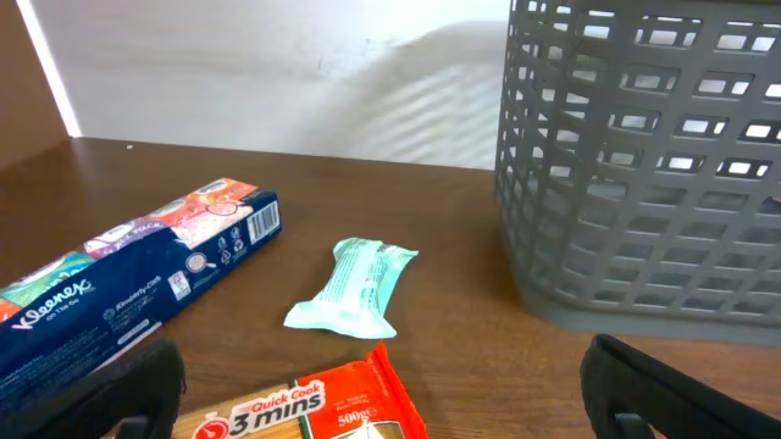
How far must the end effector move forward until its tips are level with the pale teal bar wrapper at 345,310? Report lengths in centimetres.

Around 16.9 cm forward.

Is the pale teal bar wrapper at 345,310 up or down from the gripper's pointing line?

It's down.

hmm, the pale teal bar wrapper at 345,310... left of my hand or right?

Left, judging by the image.

